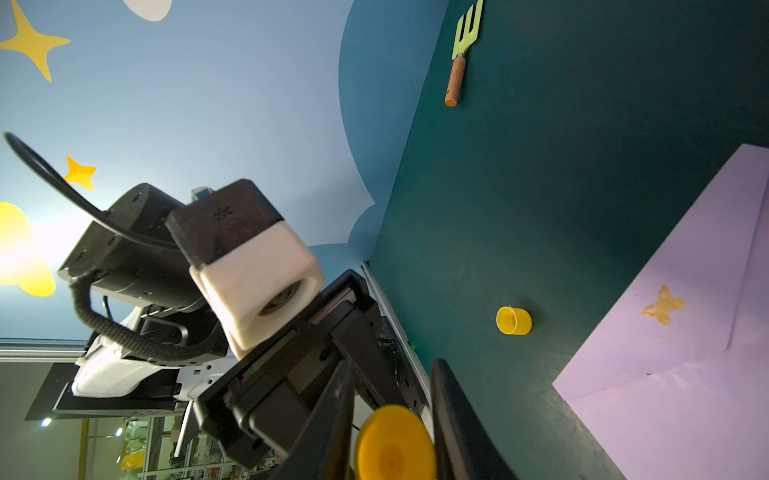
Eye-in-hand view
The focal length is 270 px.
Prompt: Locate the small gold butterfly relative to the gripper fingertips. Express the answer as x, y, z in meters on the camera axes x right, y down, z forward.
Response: (0.199, 0.004, 0.101)

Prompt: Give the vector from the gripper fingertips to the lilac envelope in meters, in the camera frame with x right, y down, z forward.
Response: (0.191, 0.053, 0.095)

